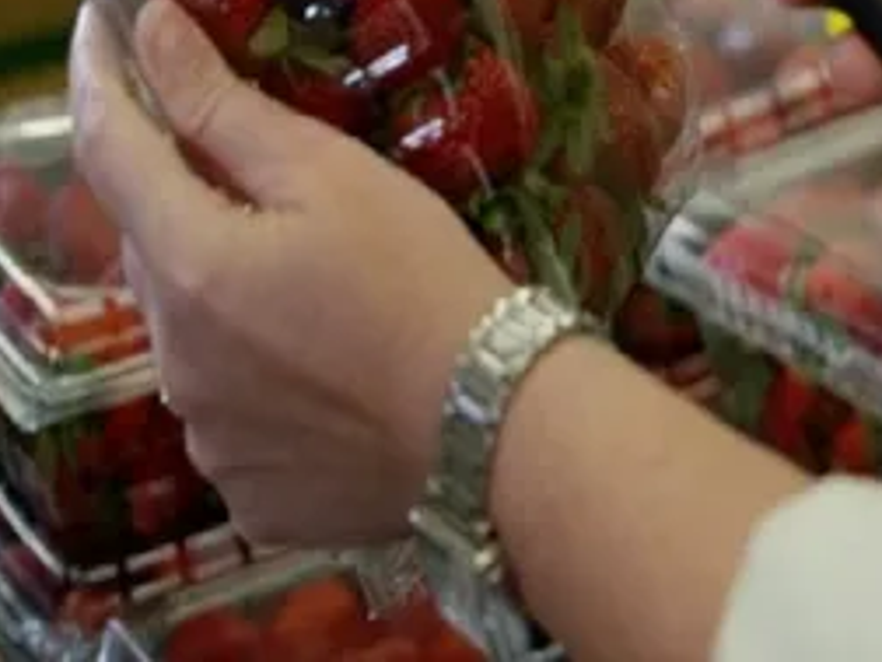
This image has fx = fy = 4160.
What is the length of the metal watch band at column 477, row 450 at its widest or tallest, whichever is longer? -> The longest measurement of the metal watch band at column 477, row 450 is around 65 mm.
Estimate the distance between the camera and the metal watch band at column 477, row 450. -> From where the picture was taken, the metal watch band at column 477, row 450 is about 801 mm away.
